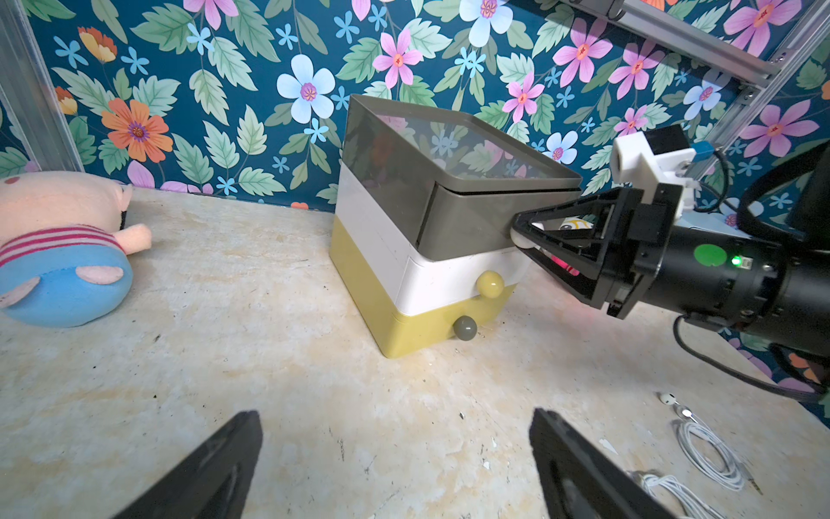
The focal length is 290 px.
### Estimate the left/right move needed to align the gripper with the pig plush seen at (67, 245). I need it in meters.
0.298 meters left.

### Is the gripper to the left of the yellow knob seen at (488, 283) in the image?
Yes.

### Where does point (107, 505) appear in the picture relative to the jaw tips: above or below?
Below.

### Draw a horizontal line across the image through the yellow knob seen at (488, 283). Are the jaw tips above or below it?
Below.

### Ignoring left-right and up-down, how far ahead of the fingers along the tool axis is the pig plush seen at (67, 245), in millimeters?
174 millimeters.

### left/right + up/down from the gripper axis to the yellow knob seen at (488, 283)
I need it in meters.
0.094 meters right; 0.073 meters down.

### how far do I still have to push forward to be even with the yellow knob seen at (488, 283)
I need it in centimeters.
20.5 centimeters.

